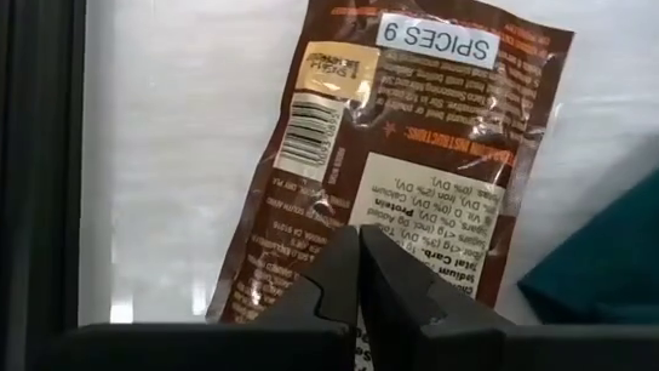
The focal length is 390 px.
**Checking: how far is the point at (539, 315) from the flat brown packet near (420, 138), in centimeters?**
6.0

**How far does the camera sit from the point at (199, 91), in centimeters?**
13.6

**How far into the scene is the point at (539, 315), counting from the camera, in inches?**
4.4

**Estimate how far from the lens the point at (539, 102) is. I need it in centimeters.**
11.3

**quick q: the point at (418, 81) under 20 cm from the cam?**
Yes.

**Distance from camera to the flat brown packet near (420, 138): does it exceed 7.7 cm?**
Yes.

